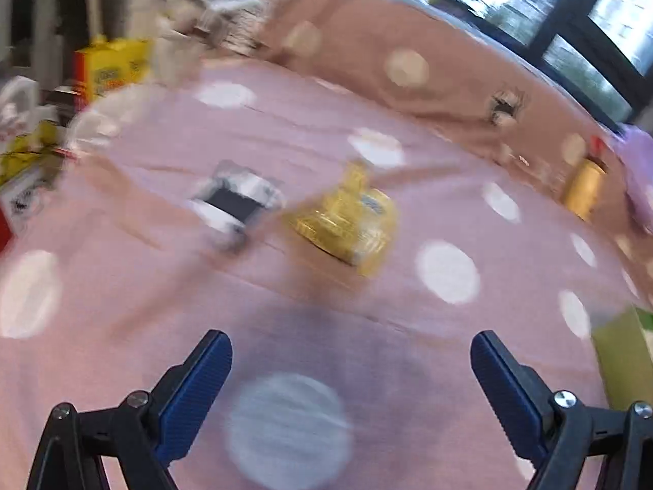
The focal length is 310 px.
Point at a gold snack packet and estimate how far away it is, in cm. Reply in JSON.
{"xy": [347, 225], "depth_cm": 20.9}
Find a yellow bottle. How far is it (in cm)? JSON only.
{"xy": [585, 184], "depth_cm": 51.4}
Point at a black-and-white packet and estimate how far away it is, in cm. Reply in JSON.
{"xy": [232, 205], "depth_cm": 22.7}
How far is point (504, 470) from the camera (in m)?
0.16
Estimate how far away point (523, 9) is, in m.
0.83
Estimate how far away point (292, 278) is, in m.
0.21
